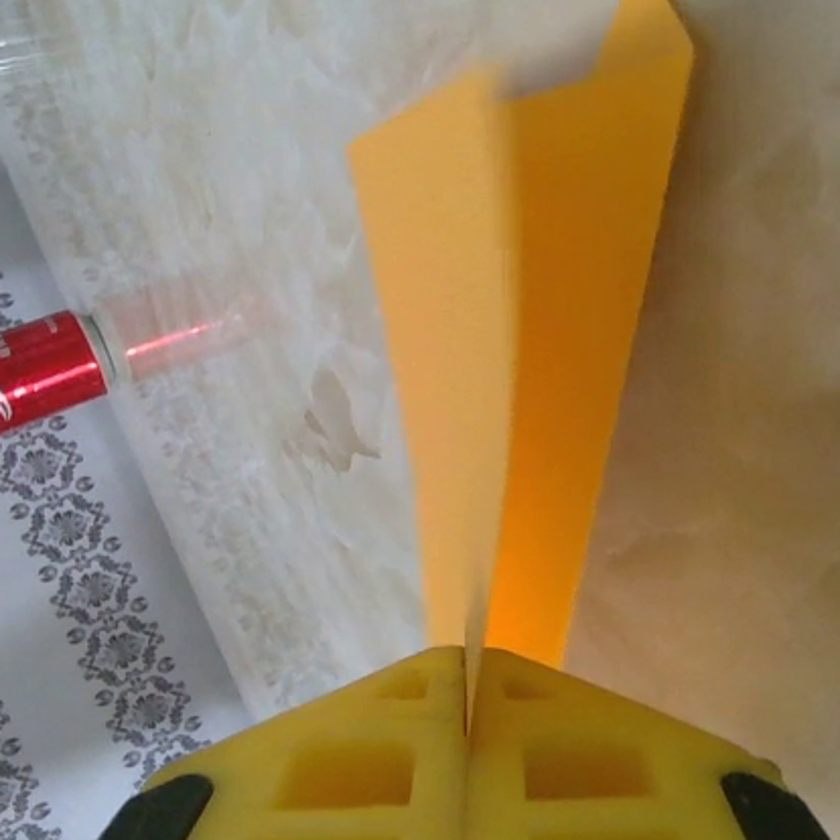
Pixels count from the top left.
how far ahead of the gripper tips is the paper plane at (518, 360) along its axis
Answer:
2.9 centimetres
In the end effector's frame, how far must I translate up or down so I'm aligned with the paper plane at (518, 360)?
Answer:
2.9 centimetres up
